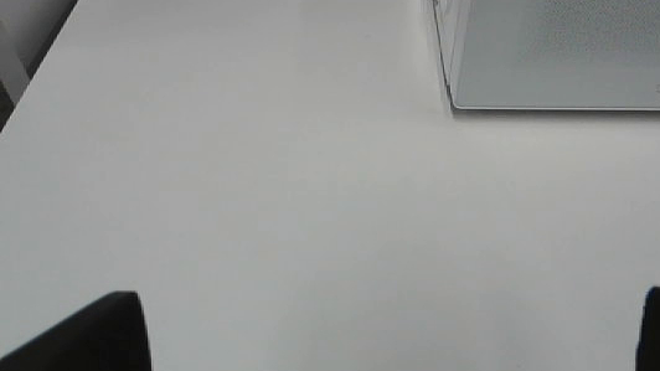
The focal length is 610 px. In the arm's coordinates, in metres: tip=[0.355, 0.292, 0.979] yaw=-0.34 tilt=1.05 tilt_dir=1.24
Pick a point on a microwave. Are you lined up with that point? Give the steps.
Microwave: pixel (620, 15)
Where the gripper would land, going straight down: below the picture
Offset right in the picture ~ 0.168 m
Offset up in the picture ~ 0.322 m
Picture right, in the arm's axes = (cos(yaw), sin(yaw)) = (cos(-0.34), sin(-0.34)) = (0.943, -0.333)
Picture up, in the arm's axes = (-sin(yaw), cos(yaw)) = (0.333, 0.943)
Move = offset right * picture right + offset up * picture up = 0.168 * (0.943, -0.333) + 0.322 * (0.333, 0.943) = (0.266, 0.248) m
New position = tip + move = (0.355, 0.292) + (0.266, 0.248) = (0.621, 0.540) m
Length of the move = sqrt(0.266**2 + 0.248**2) = 0.364 m
Lined up (within 0.02 m)? 0.364 >= 0.02, so no
